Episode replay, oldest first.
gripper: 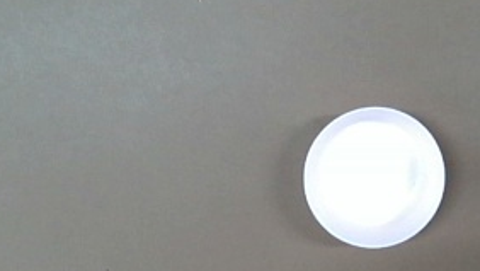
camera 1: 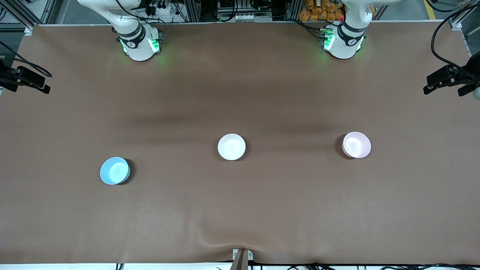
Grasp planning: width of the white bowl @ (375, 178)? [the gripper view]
~12.6 centimeters
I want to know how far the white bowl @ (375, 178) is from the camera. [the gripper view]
~59.3 centimeters
